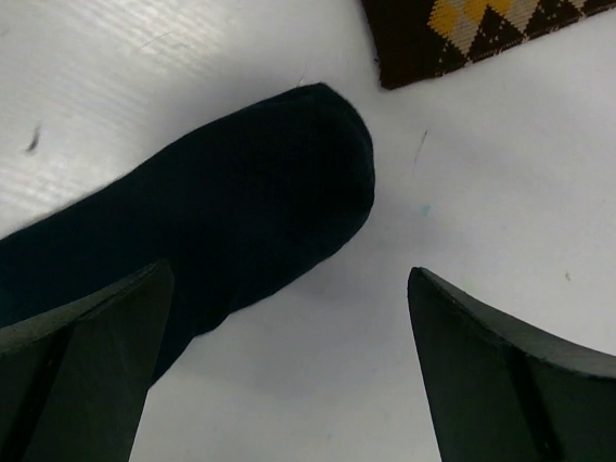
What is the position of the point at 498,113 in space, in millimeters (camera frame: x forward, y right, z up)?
(203, 92, 57)

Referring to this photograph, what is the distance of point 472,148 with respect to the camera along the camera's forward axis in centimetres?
20.6

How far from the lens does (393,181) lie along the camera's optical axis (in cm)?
20.2

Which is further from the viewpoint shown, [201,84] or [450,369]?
[201,84]

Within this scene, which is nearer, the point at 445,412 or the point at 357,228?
the point at 445,412

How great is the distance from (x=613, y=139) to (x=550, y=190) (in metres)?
0.043

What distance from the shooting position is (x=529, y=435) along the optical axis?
0.225 feet

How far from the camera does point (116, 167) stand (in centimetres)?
17.4

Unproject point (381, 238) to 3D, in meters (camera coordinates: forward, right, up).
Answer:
(0.210, 0.036, -0.003)

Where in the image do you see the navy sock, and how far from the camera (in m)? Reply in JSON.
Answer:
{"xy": [210, 210], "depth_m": 0.178}

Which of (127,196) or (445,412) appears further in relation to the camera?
(127,196)

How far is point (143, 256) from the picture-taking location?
0.179 meters

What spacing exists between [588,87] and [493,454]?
20.1 centimetres

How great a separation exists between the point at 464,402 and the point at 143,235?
0.136 meters

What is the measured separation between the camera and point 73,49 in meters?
0.158

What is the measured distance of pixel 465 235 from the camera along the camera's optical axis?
220 mm

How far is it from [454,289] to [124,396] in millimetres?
94

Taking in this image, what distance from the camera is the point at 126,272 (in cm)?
17.9
